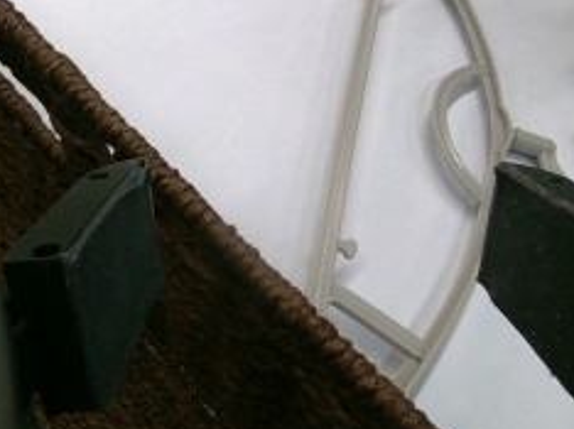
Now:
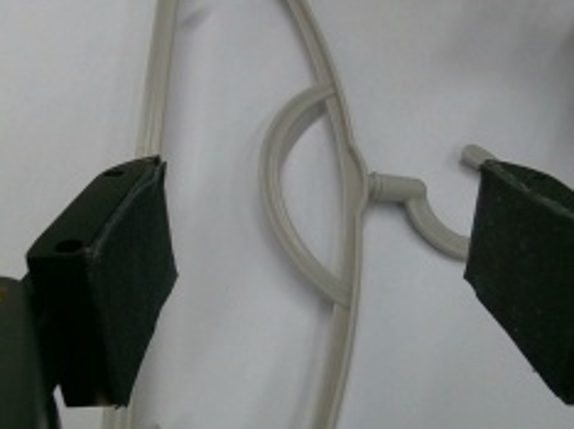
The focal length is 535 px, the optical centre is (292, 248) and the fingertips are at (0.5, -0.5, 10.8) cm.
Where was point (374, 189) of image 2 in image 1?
[515, 139]
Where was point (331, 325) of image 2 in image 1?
[475, 221]
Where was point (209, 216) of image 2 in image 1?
[387, 136]
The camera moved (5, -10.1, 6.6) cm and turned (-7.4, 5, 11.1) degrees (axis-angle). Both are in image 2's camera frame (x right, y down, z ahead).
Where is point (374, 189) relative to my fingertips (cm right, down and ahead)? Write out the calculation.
Match in image 1: (515, 139)
Lens distortion: small
Without the rotation = (515, 139) rotated by (7.4, -5, -11.1) degrees = (438, 32)
Parallax in y = 32 - 189 = -157 px
Pixels from centre = 32 - 248 = -216 px
Depth = (focal length × move down - pixels from centre × move ahead) / parallax = (535 × (-10.1) - (-216) × 6.6) / (-157) = (-5403.5 - (-1425.6)) / (-157) = -3977.9 / (-157) = 25.3 cm
Right of the camera = (x - centre x) × depth / focal length = (374 - 292) × 25.3 / 535 = 3.9 cm
Down from the camera = (y - centre y) × depth / focal length = (189 - 248) × 25.3 / 535 = -2.8 cm
Offset = (right, down, depth) - fingertips = (3.9, -2.8, 25.3) - (0.5, -0.5, 10.8) = (3.4, -2.3, 14.5) cm
Between the fingers? no
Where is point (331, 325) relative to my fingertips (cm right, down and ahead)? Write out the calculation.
Match in image 1: (475, 221)
Lens distortion: small
Without the rotation = (475, 221) rotated by (7.4, -5, -11.1) degrees = (412, 123)
Parallax in y = 123 - 325 = -202 px
Pixels from centre = 123 - 248 = -125 px
Depth = (focal length × move down - pixels from centre × move ahead) / parallax = (535 × (-10.1) - (-125) × 6.6) / (-202) = (-5403.5 - (-825)) / (-202) = -4578.5 / (-202) = 22.7 cm
Right of the camera = (x - centre x) × depth / focal length = (331 - 292) × 22.7 / 535 = 1.7 cm
Down from the camera = (y - centre y) × depth / focal length = (325 - 248) × 22.7 / 535 = 3.3 cm
Offset = (right, down, depth) - fingertips = (1.7, 3.3, 22.7) - (0.5, -0.5, 10.8) = (1.2, 3.8, 11.9) cm
Between the fingers? no
